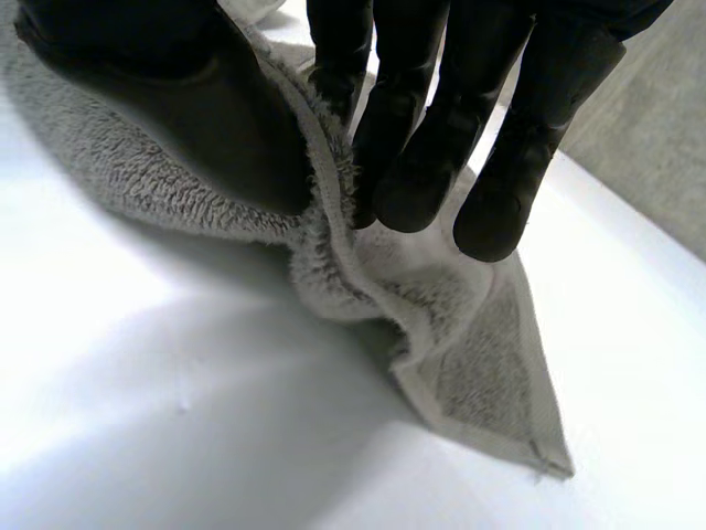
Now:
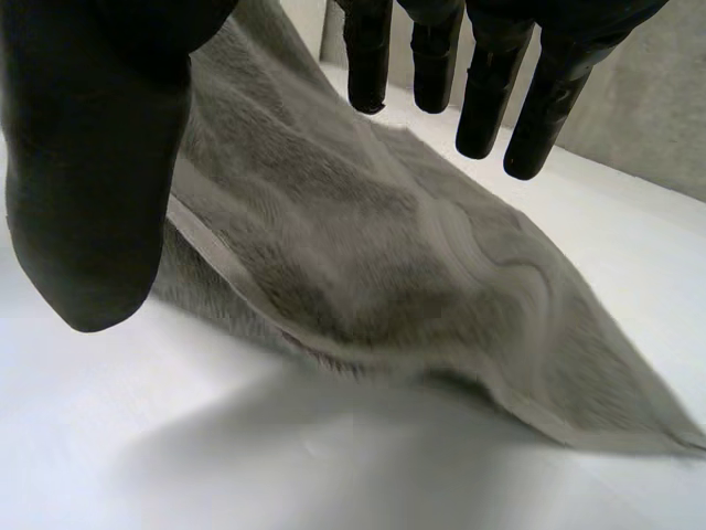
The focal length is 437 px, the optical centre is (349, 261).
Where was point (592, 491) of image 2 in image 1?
[440, 482]
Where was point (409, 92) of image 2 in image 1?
hidden
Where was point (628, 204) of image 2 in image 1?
[595, 219]
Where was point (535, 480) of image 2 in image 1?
[390, 461]
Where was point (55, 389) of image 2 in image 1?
out of view
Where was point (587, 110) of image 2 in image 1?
[590, 114]
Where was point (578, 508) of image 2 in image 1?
[420, 494]
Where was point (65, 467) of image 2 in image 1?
out of view
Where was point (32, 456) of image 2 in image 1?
out of view
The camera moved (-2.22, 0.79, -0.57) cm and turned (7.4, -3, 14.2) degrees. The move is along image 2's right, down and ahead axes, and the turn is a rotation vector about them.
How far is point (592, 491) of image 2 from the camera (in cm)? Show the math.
In image 1: (440, 482)
Lens distortion: small
With the camera's turn undone = (440, 482) rotated by (-7.4, 3, -14.2) degrees = (536, 526)
Parallax in x = 536 − 592 = -56 px
Pixels from centre = 536 − 349 = 187 px
Depth = (focal length × move right − pixels from centre × move ahead) / parallax = (437 × (-2.22) − 187 × (-0.57)) / (-56) = (-970.14 − (-106.59)) / (-56) = -863.55 / (-56) = 15.4 cm
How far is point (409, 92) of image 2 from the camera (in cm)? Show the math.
In image 1: hidden, so can't triangulate
Depth by eye ≈ 80.2 cm
